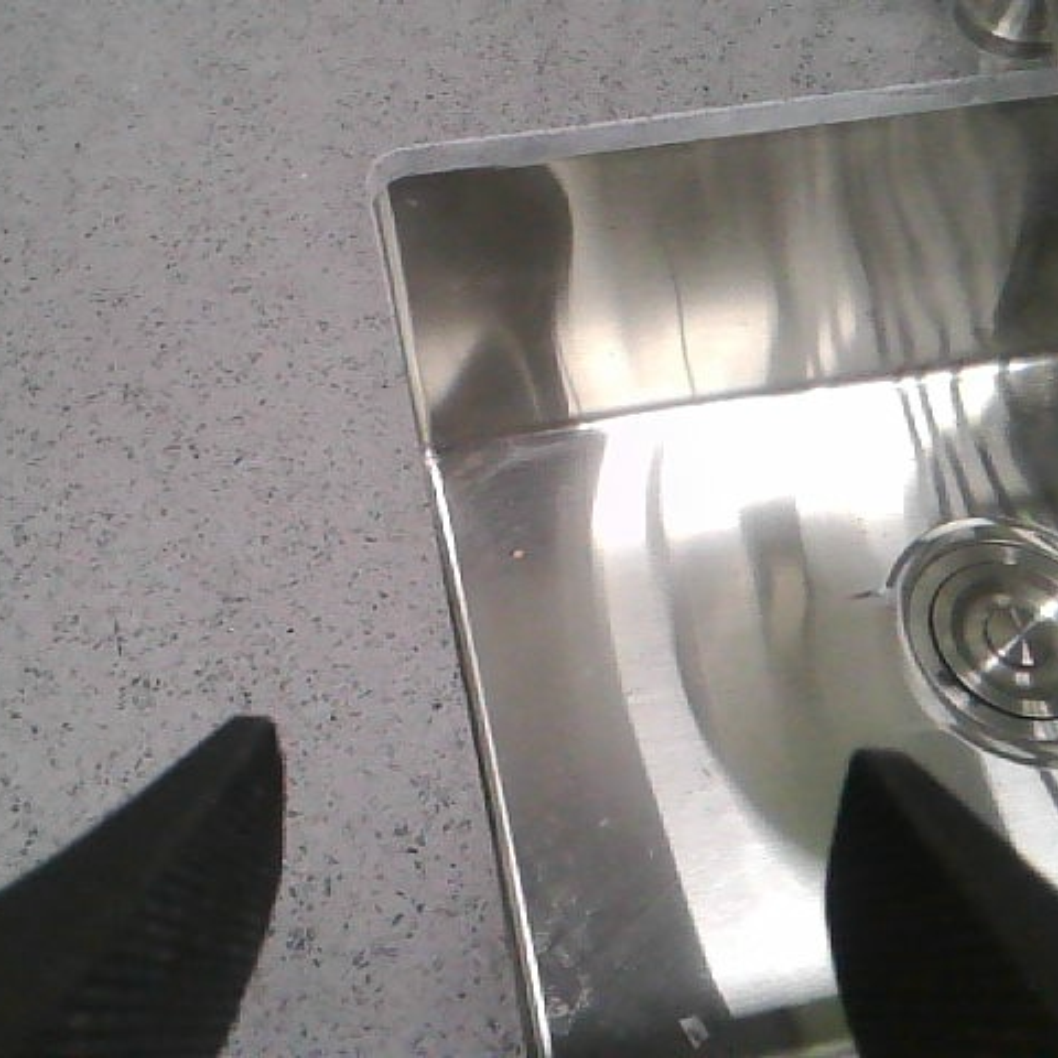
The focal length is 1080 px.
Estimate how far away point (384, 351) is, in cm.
37.7
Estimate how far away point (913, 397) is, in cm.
62.5
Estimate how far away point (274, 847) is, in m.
0.116
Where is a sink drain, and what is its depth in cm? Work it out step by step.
Position in the image: (1030, 651)
Edges: (1012, 524), (1046, 764)
Size in pixels = sqrt((1046 - 1012)**2 + (764 - 524)**2) = 242 px
Actual size ~ 13.1 cm
Depth = focal length * actual size / size in pixels = 1080 * 13.1 / 242 = 58.5 cm
